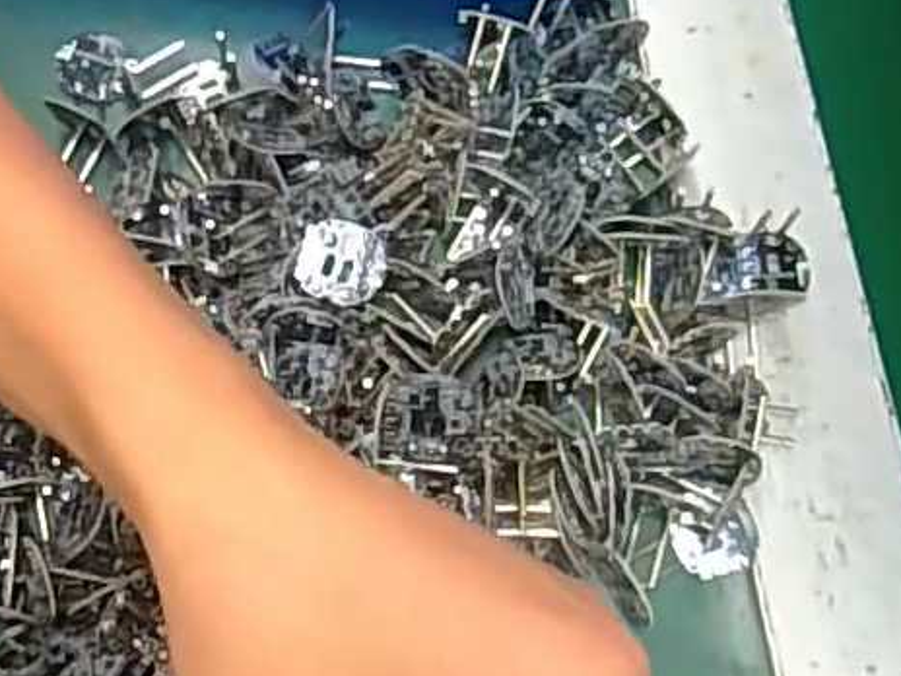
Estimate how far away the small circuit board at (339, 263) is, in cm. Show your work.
Edges: (293, 264), (387, 264)
Actual size ≈ 2.6 cm
Apparent size = 387 − 293 = 94 px
Focal length ≈ 1130 px
Distance = focal length × actual size / apparent size = 1130 × 2.6 / 94 = 31.3 cm
